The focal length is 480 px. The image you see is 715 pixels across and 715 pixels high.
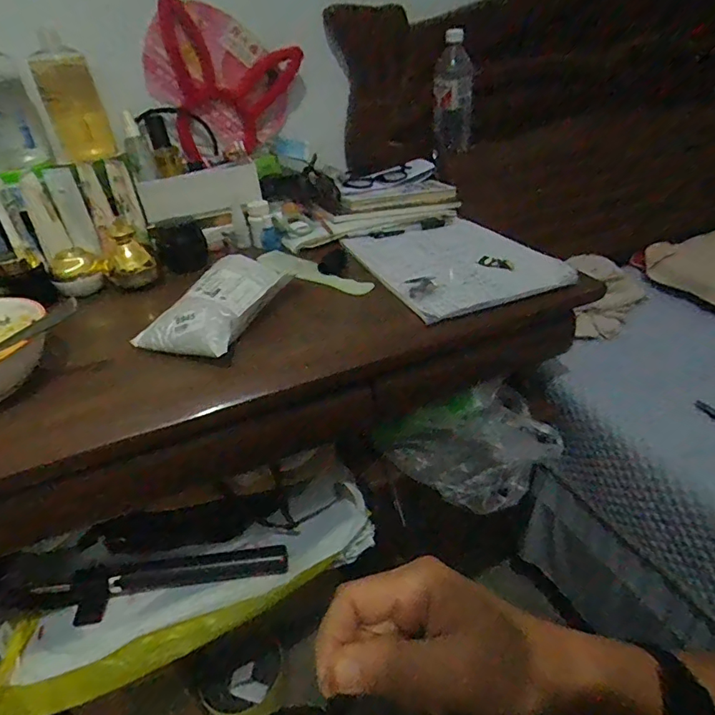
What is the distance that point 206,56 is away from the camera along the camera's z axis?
29.78 inches

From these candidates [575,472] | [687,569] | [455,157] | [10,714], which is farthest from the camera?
[455,157]

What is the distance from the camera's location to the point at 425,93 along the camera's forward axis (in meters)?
0.922

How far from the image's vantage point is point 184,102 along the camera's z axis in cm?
77.6

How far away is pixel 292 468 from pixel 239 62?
64.7cm

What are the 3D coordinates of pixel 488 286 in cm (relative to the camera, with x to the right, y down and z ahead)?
(16.4, -8.9, 60.1)

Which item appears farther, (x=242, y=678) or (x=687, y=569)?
(x=242, y=678)

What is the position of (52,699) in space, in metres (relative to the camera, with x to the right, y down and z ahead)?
(-0.349, 0.391, 0.549)

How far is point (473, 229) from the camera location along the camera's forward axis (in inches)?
29.77

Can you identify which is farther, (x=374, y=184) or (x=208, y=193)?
(x=374, y=184)

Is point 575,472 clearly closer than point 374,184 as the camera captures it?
Yes

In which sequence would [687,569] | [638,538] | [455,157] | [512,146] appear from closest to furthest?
1. [687,569]
2. [638,538]
3. [512,146]
4. [455,157]

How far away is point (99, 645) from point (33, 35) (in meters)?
0.796

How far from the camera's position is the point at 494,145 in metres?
0.903

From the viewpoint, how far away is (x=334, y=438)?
664 mm

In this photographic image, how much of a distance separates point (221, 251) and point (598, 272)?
748 millimetres

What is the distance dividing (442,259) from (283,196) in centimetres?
32.6

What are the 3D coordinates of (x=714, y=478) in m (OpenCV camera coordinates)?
(0.453, 0.154, 0.610)

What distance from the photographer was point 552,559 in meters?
0.849

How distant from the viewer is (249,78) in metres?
0.790

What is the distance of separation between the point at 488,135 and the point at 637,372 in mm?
504

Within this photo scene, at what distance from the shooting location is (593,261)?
96.9cm

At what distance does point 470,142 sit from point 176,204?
0.578m
